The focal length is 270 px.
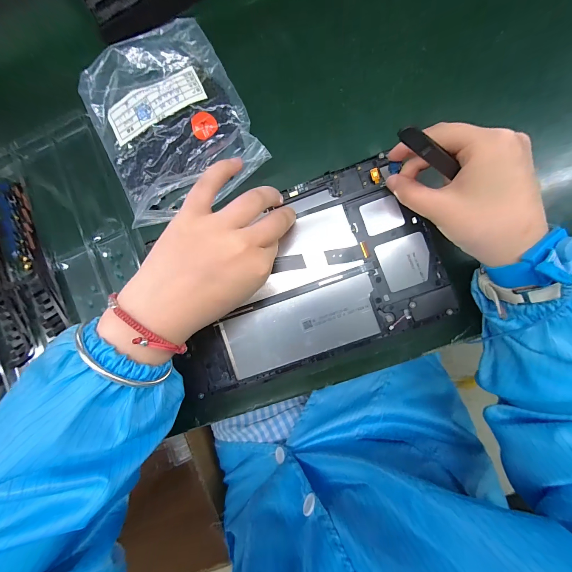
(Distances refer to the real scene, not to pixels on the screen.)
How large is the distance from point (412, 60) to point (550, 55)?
126 millimetres

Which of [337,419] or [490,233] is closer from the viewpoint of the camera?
[490,233]

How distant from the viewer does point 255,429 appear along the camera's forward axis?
414mm

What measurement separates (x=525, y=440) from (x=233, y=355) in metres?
0.249

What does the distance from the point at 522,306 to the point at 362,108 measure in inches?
8.65

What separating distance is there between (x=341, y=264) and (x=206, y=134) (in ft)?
0.604

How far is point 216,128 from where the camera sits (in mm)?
270

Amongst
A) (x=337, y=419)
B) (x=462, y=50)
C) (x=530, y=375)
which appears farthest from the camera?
(x=337, y=419)

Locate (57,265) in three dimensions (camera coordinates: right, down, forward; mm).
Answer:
(-230, -21, 276)

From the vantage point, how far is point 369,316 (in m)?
0.230

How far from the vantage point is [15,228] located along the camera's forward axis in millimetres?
283

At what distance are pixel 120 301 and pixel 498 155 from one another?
239mm

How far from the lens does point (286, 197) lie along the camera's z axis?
24.0cm

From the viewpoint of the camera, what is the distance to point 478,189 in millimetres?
171

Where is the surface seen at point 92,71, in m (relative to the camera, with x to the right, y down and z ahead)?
(-0.185, -0.205, 0.262)

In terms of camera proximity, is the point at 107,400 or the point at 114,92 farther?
the point at 114,92

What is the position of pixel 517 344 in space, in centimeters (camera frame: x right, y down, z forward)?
(17.0, 4.3, 20.2)

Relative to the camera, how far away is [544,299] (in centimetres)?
18.2

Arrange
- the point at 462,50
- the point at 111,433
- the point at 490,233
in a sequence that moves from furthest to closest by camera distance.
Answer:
the point at 462,50 > the point at 490,233 > the point at 111,433

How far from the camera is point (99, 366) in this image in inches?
5.92

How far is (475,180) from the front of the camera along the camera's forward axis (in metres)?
0.171

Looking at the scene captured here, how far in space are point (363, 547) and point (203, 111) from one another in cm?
40.5

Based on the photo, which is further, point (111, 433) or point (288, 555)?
point (288, 555)
